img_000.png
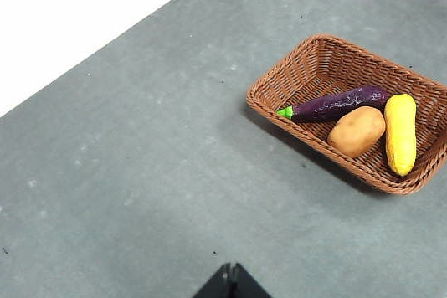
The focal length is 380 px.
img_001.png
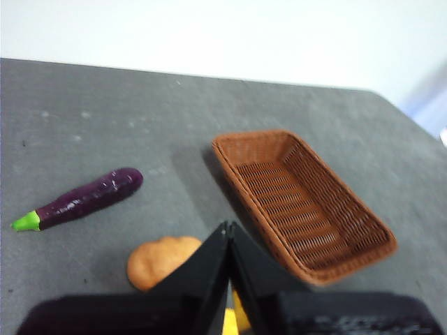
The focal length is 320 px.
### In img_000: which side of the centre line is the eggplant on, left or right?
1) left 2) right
2

